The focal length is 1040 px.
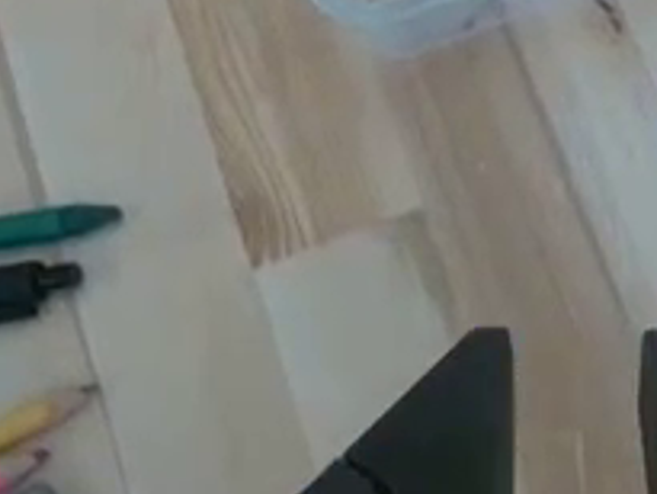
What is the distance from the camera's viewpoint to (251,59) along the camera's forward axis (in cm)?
26.4

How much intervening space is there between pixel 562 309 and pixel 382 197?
50 mm

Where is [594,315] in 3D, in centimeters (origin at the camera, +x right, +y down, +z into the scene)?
(6.2, 1.6, 23.7)

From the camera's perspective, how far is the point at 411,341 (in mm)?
246

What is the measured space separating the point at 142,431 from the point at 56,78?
0.09 m

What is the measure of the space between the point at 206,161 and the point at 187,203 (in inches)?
0.44

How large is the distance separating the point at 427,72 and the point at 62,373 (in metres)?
0.11

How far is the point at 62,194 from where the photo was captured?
270 mm

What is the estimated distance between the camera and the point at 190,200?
0.26 meters

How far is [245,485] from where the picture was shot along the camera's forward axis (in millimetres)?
250

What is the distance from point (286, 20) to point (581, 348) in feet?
0.36

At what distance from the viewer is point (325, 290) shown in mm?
252

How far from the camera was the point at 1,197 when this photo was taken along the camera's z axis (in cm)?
27.4

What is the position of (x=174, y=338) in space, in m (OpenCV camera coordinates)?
(-0.036, 0.022, 0.259)

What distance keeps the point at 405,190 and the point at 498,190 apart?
0.02 metres

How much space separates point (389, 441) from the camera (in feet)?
0.26

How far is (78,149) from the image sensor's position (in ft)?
0.89

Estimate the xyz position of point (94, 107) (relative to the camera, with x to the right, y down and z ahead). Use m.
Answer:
(-0.058, -0.035, 0.271)
